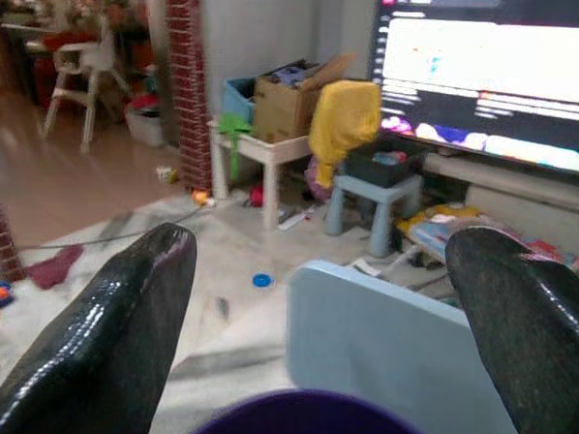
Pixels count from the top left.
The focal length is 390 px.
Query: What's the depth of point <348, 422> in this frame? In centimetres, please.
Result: 39 centimeters.
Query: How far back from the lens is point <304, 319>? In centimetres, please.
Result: 53 centimeters.
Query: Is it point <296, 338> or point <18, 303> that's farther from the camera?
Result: Point <18, 303>.
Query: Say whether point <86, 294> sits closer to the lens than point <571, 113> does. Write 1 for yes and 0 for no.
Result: 1
